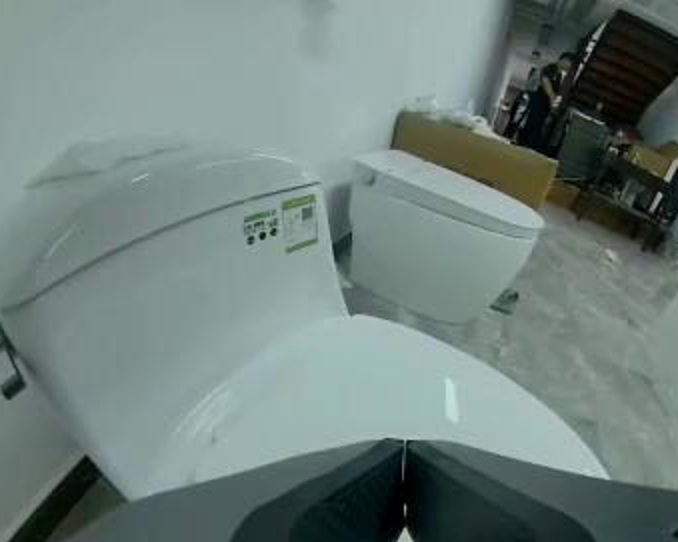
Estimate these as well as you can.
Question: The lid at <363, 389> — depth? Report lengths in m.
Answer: About 0.322m.

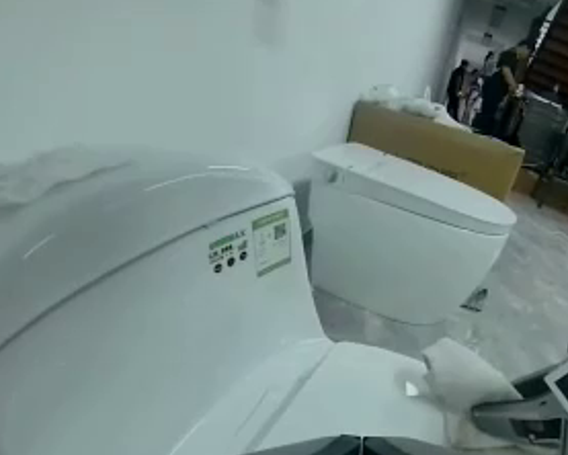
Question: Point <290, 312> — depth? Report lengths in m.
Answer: About 0.409m.

